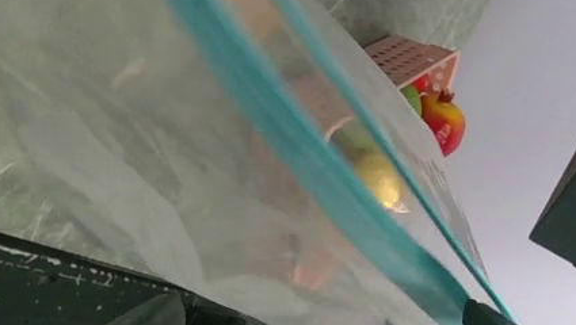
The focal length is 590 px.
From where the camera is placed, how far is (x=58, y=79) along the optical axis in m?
0.347

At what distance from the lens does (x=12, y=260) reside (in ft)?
1.231

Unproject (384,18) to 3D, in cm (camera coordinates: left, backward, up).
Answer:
(-11.0, -66.7, 16.0)

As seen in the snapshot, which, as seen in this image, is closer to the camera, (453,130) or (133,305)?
(133,305)

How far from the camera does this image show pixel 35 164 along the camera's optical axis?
356mm

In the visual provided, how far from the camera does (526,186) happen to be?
871mm

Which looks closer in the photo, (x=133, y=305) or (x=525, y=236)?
(x=133, y=305)

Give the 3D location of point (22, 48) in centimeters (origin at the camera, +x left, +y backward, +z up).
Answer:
(13.7, -32.3, 5.8)

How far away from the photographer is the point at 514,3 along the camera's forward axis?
0.976 m

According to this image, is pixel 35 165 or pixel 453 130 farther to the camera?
pixel 453 130

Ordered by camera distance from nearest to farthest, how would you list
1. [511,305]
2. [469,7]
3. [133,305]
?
[133,305]
[511,305]
[469,7]

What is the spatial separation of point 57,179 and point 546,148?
0.744m

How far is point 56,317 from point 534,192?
0.700m

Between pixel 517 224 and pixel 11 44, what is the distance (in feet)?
2.439

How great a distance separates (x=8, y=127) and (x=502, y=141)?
75.3 centimetres

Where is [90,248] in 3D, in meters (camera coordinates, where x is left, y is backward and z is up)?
(0.140, -0.428, -0.062)

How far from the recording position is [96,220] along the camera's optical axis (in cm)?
40.5

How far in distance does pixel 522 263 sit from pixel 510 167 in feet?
0.500

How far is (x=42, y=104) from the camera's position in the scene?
0.344 meters

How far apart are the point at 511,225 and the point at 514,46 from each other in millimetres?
301

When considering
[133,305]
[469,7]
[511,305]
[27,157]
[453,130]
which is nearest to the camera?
[27,157]

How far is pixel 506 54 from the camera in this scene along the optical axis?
951 millimetres

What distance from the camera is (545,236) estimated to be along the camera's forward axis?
0.385 metres
